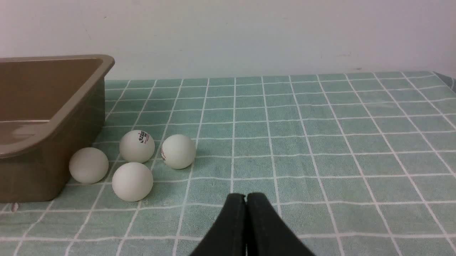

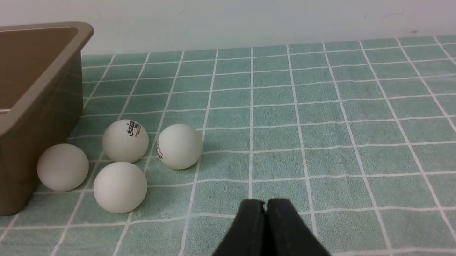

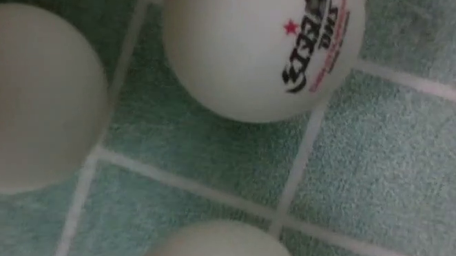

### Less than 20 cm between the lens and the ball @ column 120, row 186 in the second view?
No

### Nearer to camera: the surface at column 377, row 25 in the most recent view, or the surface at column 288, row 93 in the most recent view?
The surface at column 288, row 93 in the most recent view is the nearer one.

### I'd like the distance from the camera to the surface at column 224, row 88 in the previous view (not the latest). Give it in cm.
That's 49.6 cm.

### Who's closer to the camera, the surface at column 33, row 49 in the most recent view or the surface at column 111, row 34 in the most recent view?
That's the surface at column 33, row 49 in the most recent view.

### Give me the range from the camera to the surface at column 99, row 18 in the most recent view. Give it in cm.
About 15.2 cm.

